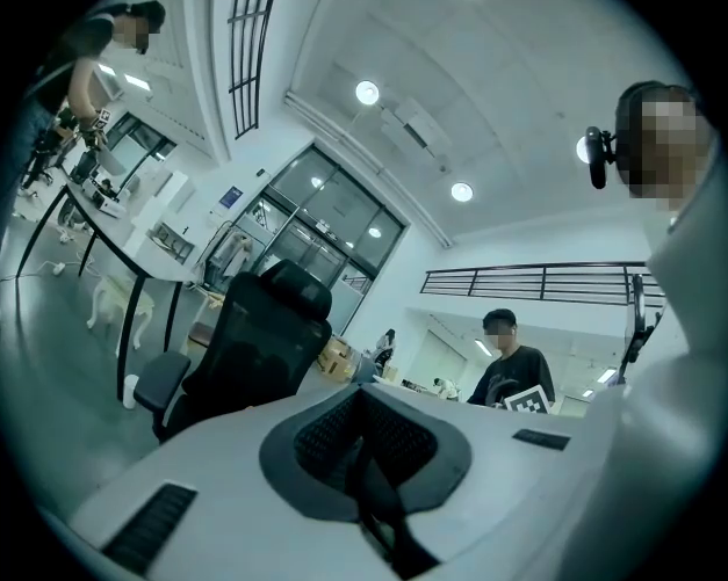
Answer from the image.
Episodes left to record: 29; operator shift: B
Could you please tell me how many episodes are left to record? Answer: There are 29 episodes left to record.
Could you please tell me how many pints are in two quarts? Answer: Four pints
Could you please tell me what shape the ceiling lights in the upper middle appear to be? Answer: Round
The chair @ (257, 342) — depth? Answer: 0.66m
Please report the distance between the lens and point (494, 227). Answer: 4.30m
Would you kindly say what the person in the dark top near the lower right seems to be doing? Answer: Handling a black-and-white patterned board
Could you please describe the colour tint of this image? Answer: A cool, bluish-green tint
